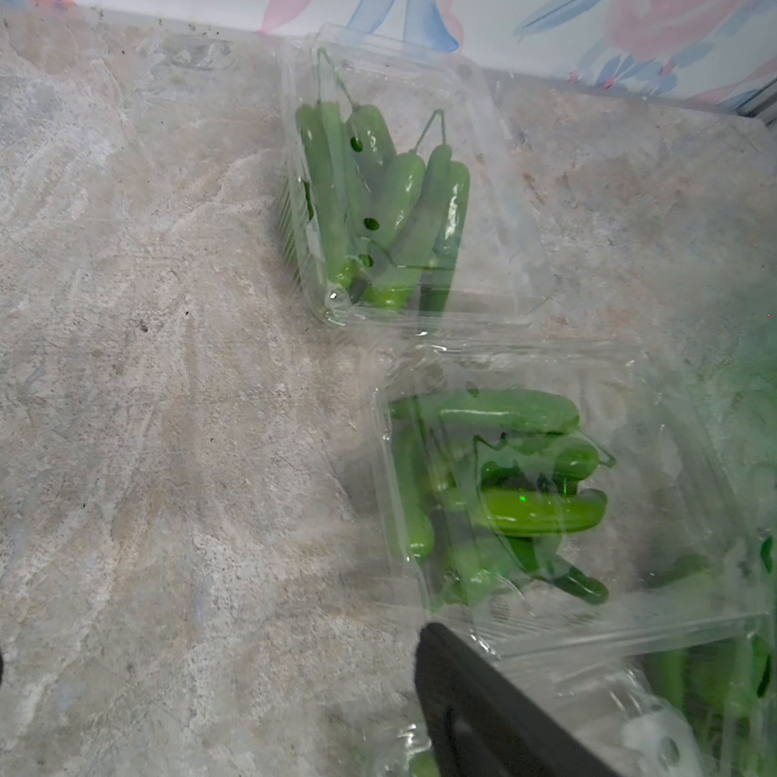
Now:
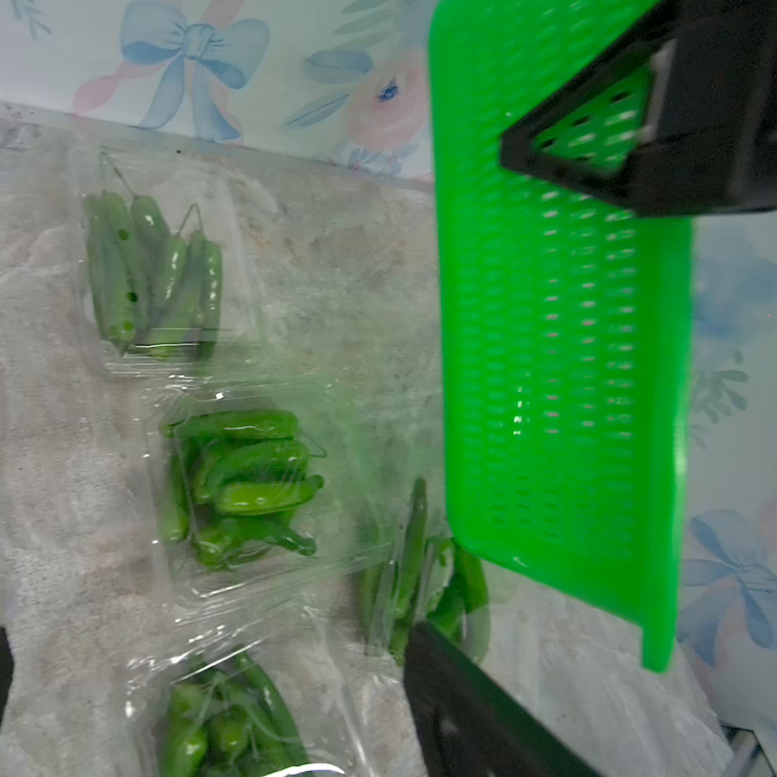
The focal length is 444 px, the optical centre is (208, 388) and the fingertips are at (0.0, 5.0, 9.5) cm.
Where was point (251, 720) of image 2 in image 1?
out of view
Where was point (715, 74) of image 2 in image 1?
out of view
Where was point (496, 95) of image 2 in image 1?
out of view
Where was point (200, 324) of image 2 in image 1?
[436, 270]
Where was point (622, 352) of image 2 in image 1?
out of view
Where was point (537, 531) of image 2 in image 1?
out of view
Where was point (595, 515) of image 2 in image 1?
out of view
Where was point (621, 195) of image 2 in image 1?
out of view
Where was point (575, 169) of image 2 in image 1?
out of view
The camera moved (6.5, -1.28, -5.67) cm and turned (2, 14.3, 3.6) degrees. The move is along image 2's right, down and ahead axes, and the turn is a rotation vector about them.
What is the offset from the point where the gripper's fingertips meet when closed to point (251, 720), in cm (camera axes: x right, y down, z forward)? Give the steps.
Match in image 1: out of view, so can't triangulate
Depth ≈ 24.5 cm
Right of the camera ≈ 2.4 cm
Down from the camera ≈ 17.2 cm
From the fingertips = (right, down, depth) − fingertips = (2.4, 17.2, 24.5) − (0.0, 5.0, 9.5) = (2.4, 12.2, 15.0) cm
Is that point where the fingertips would close? no
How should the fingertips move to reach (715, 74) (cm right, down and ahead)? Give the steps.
Match in image 1: out of view, so can't triangulate
Depth ≈ 13.1 cm
Right of the camera ≈ 15.0 cm
Down from the camera ≈ -8.7 cm
From the fingertips = (right, down, depth) − fingertips = (15.0, -8.7, 13.1) − (0.0, 5.0, 9.5) = (15.0, -13.7, 3.6) cm
Is that point where the fingertips would close? no
